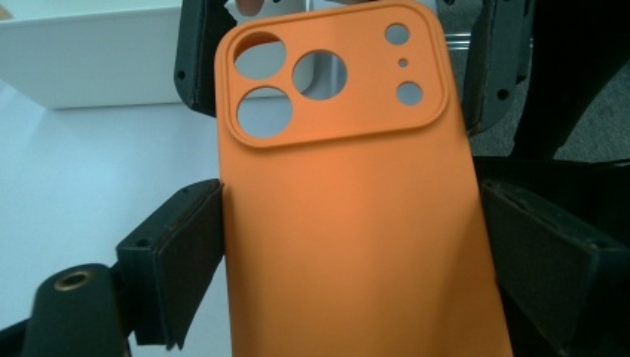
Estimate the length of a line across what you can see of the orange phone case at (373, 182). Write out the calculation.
True span ≈ 6.8 cm
Edge pixels: (225, 193), (474, 176)
Apparent span = √((474 - 225)² + (193 - 176)²) = 250 px
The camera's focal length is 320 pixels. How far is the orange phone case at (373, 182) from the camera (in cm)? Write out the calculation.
Distance from the camera = focal length × true span / apparent span = 320 × 6.8 / 250 = 8.7 cm
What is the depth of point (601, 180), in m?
0.280
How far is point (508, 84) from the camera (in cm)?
9.1
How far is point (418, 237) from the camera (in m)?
0.083
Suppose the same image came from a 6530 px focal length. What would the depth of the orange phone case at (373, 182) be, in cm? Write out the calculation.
Distance from the camera = focal length × true span / apparent span = 6530 × 6.8 / 250 = 177.6 cm
